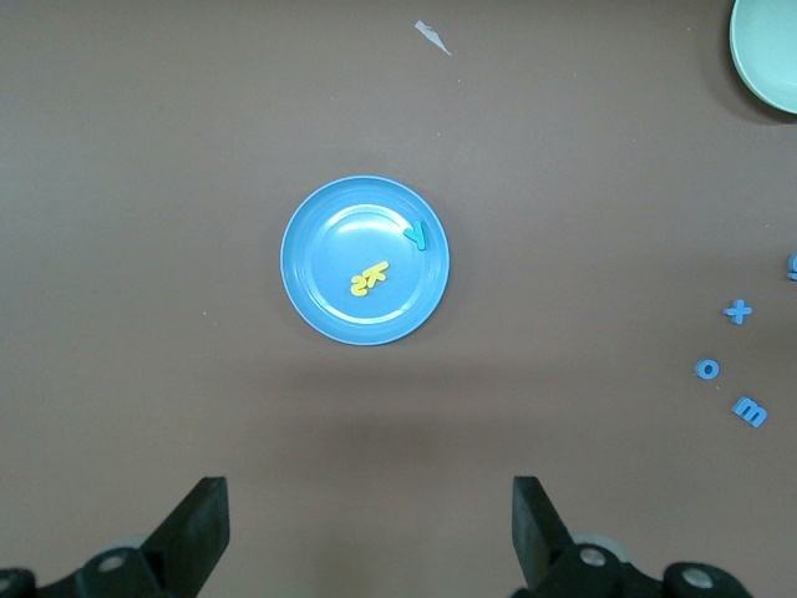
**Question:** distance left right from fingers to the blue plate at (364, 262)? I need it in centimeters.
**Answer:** It's 3.6 cm to the left.

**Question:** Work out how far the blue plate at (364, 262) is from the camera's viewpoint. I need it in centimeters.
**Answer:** It's about 58.3 cm away.

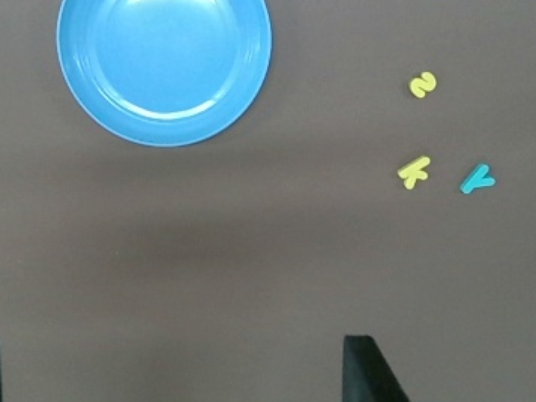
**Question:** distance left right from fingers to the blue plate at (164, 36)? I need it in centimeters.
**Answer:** It's 3.4 cm to the left.

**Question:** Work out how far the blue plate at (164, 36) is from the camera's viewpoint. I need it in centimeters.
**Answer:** It's about 55.3 cm away.

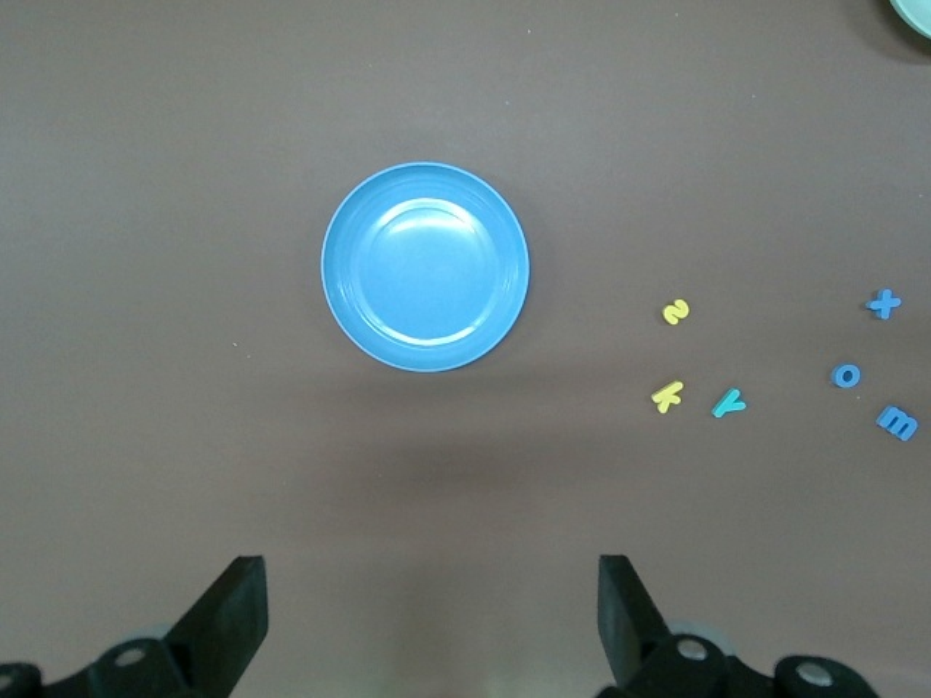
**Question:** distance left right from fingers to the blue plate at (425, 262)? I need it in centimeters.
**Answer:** It's 3.4 cm to the left.

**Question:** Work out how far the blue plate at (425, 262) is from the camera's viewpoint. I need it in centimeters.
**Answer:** It's about 55.3 cm away.

